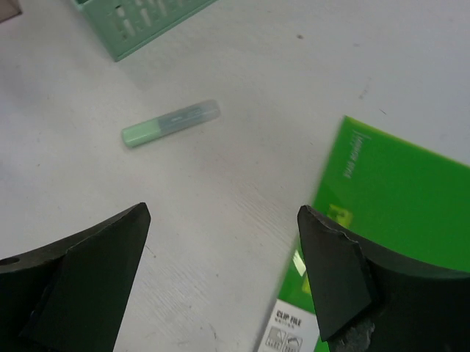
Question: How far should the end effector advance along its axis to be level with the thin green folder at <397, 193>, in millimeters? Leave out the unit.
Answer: 114

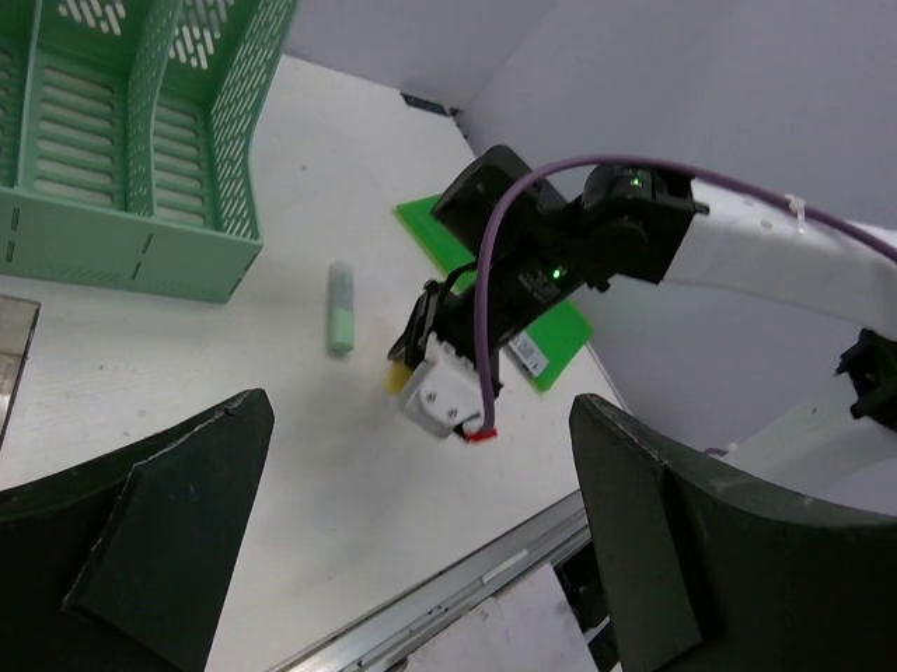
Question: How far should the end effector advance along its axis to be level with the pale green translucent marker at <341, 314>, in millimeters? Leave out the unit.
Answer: 295

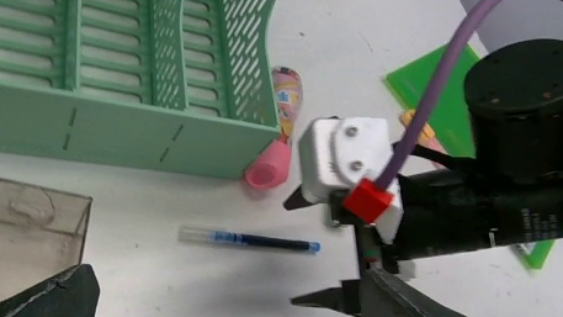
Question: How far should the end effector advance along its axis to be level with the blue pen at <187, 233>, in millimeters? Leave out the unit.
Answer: 180

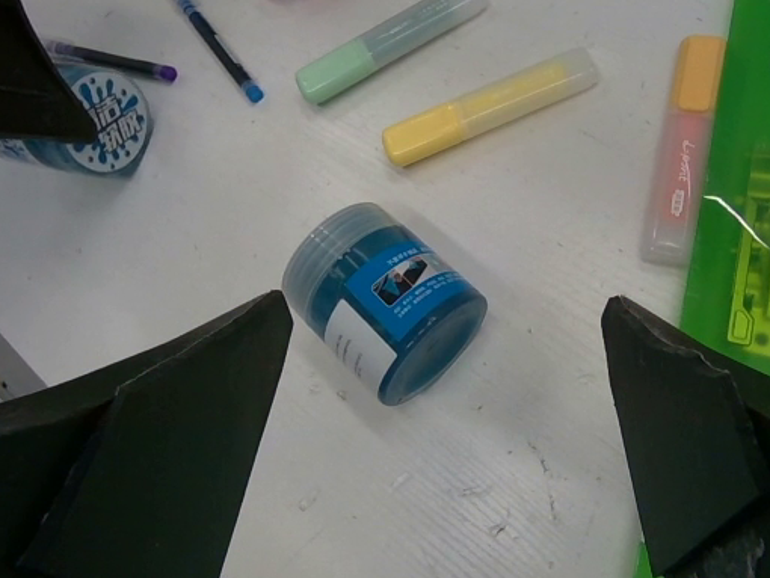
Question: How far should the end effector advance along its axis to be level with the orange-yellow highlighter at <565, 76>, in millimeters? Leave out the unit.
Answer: 180

